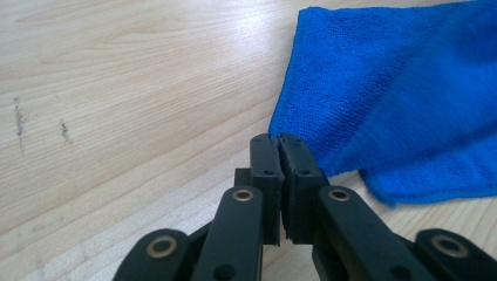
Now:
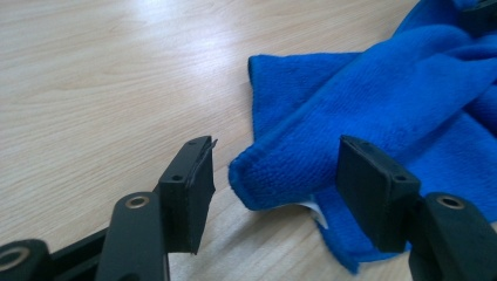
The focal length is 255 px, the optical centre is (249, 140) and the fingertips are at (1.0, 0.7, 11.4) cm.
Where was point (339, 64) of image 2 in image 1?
[395, 21]
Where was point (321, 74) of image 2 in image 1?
[371, 28]
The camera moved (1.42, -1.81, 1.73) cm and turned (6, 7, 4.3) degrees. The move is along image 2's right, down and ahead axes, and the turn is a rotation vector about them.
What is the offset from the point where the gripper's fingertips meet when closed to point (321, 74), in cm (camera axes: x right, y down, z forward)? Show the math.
Same point in image 1: (371, 28)
Lens distortion: too large to triangulate
Depth ≈ 17.1 cm
Right of the camera = (x - centre x) × depth / focal length = (321 - 249) × 17.1 / 255 = 4.8 cm
Down from the camera = (y - centre y) × depth / focal length = (74 - 140) × 17.1 / 255 = -4.4 cm
From the fingertips = (right, down, depth) - fingertips = (4.8, -4.4, 17.1) - (1.0, 0.7, 11.4) = (3.8, -5.1, 5.7) cm
Between the fingers? no
